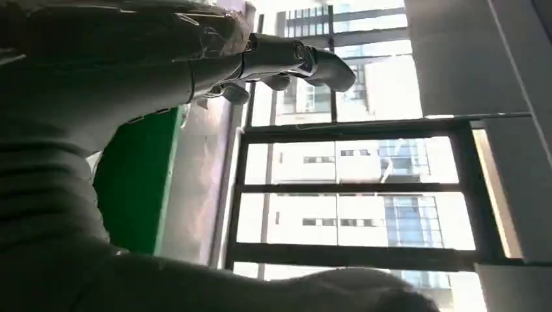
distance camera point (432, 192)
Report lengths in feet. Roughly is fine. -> About 8 ft.
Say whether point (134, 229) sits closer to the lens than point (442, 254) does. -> Yes
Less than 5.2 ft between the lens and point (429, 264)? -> No
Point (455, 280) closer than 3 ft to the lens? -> No
